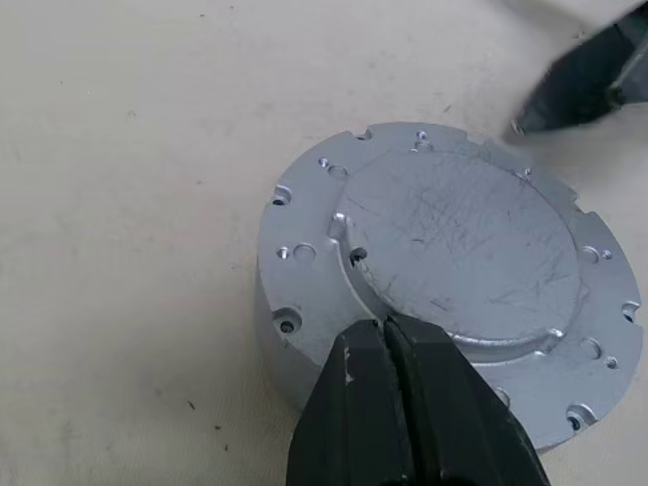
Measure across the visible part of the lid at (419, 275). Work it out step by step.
Actual size ≈ 8.9 cm
Opposite edges: (258, 246), (637, 314)
Size in pixels = √((637 - 258)² + (314 - 246)²) = 385 px
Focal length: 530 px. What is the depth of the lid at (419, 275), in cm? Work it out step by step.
Distance from the camera = focal length · actual size / size in pixels = 530 · 8.9 / 385 = 12.3 cm
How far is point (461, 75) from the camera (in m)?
0.227
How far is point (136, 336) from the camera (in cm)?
13.8
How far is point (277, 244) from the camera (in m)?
0.115
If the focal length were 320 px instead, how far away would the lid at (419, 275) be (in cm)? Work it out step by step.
Distance from the camera = focal length · actual size / size in pixels = 320 · 8.9 / 385 = 7.4 cm
